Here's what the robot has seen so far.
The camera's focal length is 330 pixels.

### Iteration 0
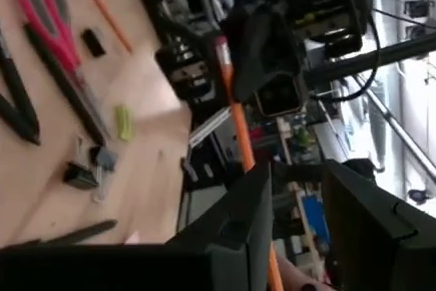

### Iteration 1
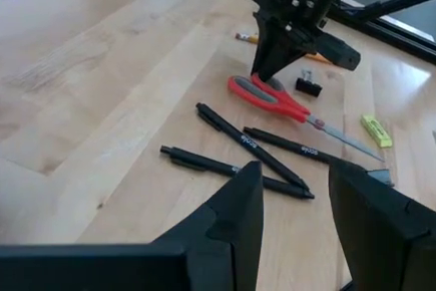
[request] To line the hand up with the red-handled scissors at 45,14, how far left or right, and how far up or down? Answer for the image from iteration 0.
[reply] Move 22.5 cm to the left and 3.9 cm up to align with the red-handled scissors at 45,14.
